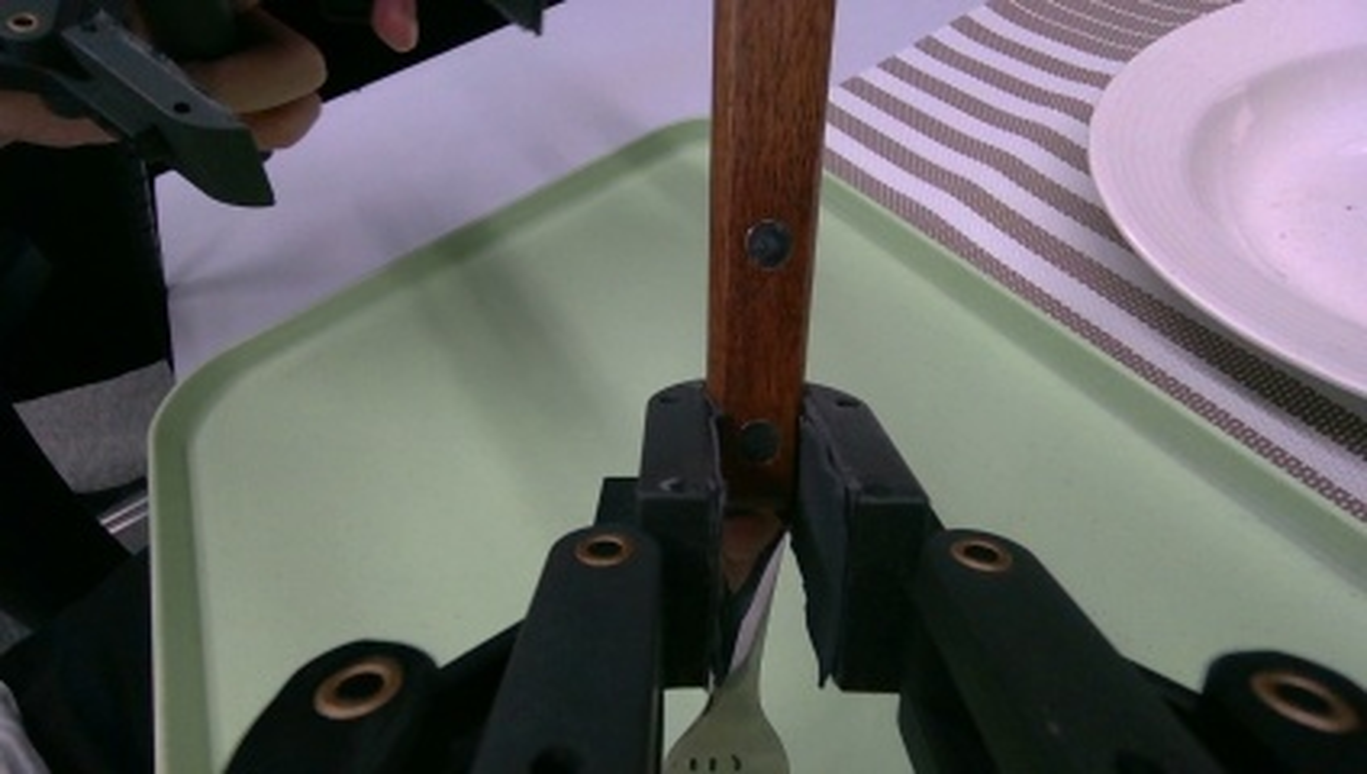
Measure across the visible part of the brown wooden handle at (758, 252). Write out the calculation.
Actual size ≈ 1.2 cm
Edge pixels: (709, 249), (812, 257)
Size in the image = √((812 - 709)² + (257 - 249)²) = 103 px
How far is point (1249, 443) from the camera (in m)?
0.184
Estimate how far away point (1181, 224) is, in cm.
19.7
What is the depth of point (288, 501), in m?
0.239
